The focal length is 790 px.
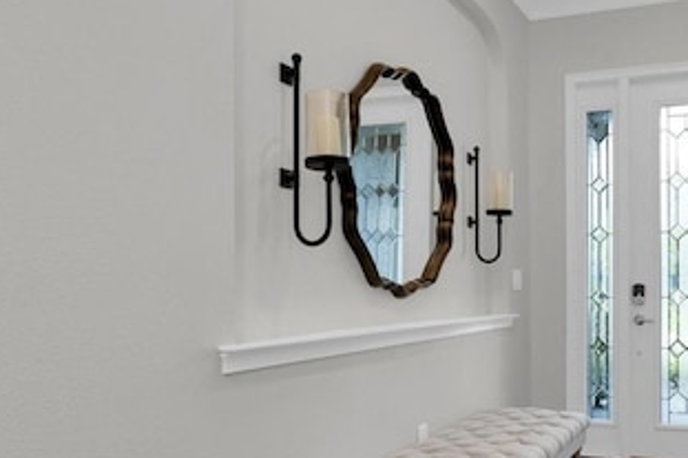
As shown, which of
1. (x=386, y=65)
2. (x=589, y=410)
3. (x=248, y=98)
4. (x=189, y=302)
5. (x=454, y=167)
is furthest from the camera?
(x=589, y=410)

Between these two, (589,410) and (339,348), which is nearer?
(339,348)

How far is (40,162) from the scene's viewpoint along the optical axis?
1.60 m

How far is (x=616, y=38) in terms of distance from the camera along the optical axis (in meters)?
4.49

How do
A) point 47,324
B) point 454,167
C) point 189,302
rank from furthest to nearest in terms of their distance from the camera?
point 454,167
point 189,302
point 47,324

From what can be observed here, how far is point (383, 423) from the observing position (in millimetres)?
2844

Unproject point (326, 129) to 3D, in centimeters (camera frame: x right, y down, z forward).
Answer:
(-4, -29, 235)

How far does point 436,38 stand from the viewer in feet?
12.0

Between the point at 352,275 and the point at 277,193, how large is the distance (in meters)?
0.52

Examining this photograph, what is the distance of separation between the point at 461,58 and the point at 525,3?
3.07ft

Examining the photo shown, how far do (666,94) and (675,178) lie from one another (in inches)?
19.2

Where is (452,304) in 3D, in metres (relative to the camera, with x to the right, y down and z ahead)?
(0.52, 0.36, 3.67)

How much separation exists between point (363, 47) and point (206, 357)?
4.83ft

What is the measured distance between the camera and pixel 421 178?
331cm

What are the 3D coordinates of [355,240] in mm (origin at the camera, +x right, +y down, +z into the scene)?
(47, 41, 2787)

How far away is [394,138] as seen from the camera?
3.10m

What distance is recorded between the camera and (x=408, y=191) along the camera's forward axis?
3.18 m

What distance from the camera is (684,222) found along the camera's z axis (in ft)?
14.0

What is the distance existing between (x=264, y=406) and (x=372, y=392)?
0.66 m

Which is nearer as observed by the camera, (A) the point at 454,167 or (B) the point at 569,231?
(A) the point at 454,167

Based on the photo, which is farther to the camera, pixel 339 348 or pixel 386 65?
pixel 386 65

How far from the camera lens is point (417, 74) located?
11.1ft

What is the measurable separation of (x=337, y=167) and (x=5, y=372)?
1.15 m
